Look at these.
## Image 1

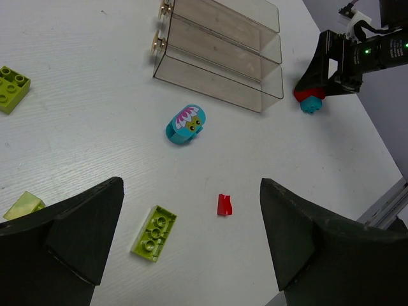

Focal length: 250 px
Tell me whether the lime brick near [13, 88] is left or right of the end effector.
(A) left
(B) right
A
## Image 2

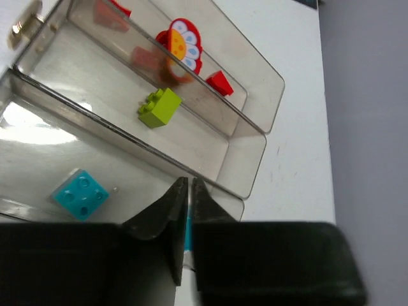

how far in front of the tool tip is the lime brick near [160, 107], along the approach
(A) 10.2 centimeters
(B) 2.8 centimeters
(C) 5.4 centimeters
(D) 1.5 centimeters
A
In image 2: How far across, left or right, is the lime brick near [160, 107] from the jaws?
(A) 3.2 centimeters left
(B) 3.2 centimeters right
A
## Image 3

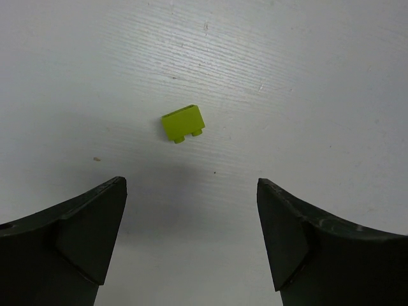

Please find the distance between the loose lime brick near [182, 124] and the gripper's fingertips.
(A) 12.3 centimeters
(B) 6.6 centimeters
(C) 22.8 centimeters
B
